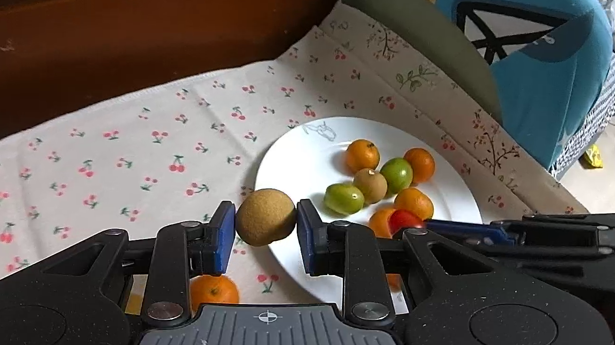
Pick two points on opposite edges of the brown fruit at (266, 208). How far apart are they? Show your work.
True size ≈ 2.4 cm
Edges: (266, 188), (266, 245)
Apparent size = 245 - 188 = 57 px
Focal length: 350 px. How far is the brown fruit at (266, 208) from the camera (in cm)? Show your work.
Depth = focal length · true size / apparent size = 350 · 2.4 / 57 = 14.7 cm
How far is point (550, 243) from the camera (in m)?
0.13
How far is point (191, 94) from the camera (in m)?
0.35
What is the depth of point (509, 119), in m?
0.26
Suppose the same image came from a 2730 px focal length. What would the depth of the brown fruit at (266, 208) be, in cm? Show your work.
Depth = focal length · true size / apparent size = 2730 · 2.4 / 57 = 114.9 cm
